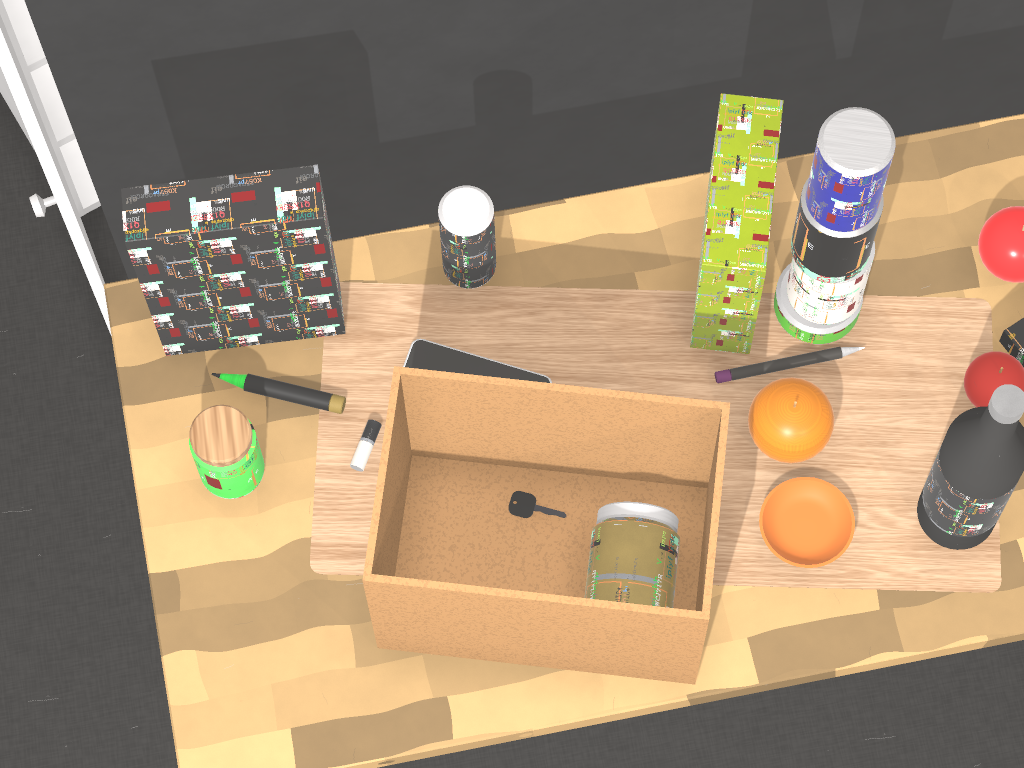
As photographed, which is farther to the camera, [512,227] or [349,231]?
[349,231]

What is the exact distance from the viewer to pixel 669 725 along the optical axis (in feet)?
10.840

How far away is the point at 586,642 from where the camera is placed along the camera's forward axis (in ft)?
7.693

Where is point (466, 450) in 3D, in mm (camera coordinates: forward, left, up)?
(2484, 43, -63)

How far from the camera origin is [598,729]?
3.303 metres

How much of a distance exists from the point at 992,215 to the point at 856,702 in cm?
94.9

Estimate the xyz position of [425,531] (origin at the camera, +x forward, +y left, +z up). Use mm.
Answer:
(2489, 83, -141)

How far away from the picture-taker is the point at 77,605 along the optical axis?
337.0 centimetres

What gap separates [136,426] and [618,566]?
50.1 cm

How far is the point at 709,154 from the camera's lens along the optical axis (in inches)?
120.02

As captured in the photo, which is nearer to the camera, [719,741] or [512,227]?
[512,227]

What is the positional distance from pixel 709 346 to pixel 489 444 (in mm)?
250

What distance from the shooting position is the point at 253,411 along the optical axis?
2539mm

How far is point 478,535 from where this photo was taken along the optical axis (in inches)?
97.92

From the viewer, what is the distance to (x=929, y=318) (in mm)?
2566

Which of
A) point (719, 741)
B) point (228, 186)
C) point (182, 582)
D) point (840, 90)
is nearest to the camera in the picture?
point (228, 186)

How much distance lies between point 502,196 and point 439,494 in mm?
634
